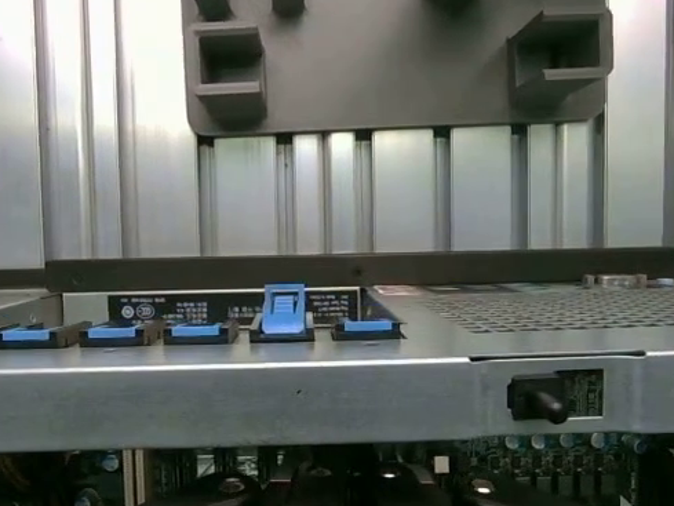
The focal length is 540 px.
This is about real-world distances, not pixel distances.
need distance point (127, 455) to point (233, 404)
about 6.6 in
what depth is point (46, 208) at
about 10.5 in
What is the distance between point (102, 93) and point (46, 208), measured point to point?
about 2.6 in
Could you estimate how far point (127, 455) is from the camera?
about 9.5 in
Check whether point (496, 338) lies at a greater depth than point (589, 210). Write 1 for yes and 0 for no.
0
